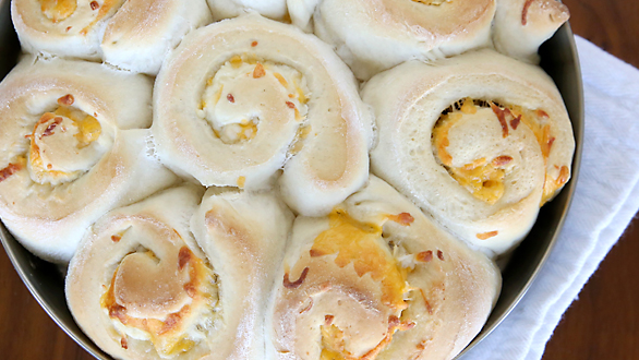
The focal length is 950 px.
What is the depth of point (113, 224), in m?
0.359
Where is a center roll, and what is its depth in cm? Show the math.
Location: (263, 114)
Opposite edges: (160, 70), (368, 157)
Apparent size = sqrt((368 - 160)^2 + (157 - 70)^2) = 225 px
Physical size ≈ 8.4 cm
Depth = focal length * physical size / apparent size = 950 * 8.4 / 225 = 35.5 cm
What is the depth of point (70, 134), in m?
0.363
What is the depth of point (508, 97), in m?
0.369
